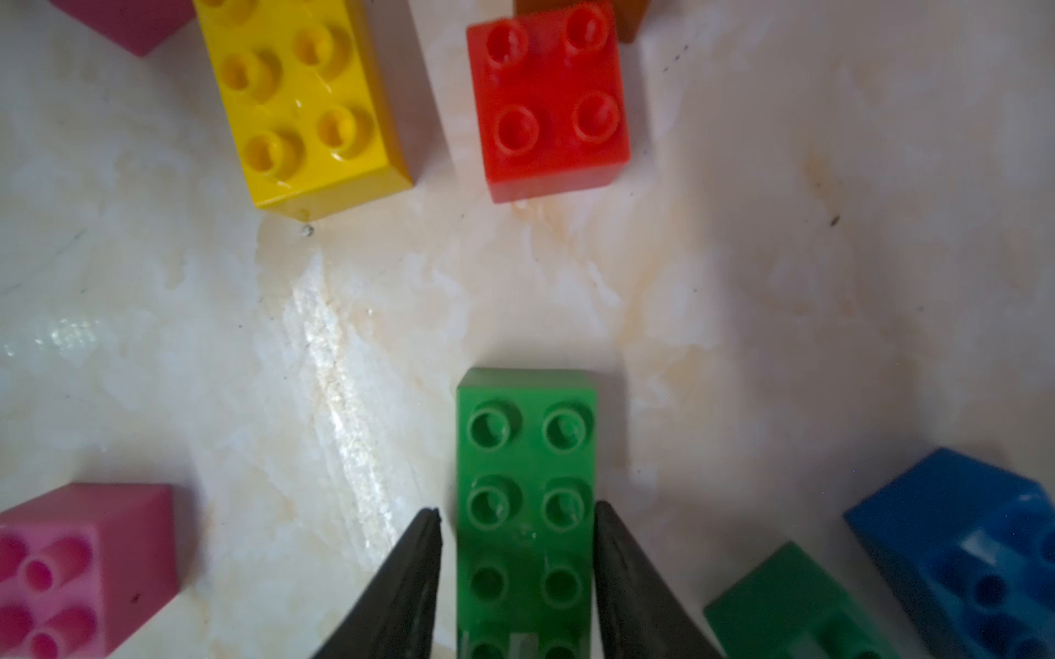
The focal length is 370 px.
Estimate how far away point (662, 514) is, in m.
0.104
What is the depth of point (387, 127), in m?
0.089
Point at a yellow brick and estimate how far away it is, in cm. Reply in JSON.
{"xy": [291, 51], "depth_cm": 7.9}
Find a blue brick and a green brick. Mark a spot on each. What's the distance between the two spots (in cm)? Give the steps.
Blue brick: pixel (954, 531), depth ≈ 8.4 cm
Green brick: pixel (525, 413), depth ≈ 8.6 cm
Gap across the image ≈ 10.0 cm
Depth gap = 8.6 − 8.4 = 0.2 cm
Distance = √(gap across the image² + depth gap²) = √(10.0² + 0.2²) = 10.0 cm
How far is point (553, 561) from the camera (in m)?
0.086
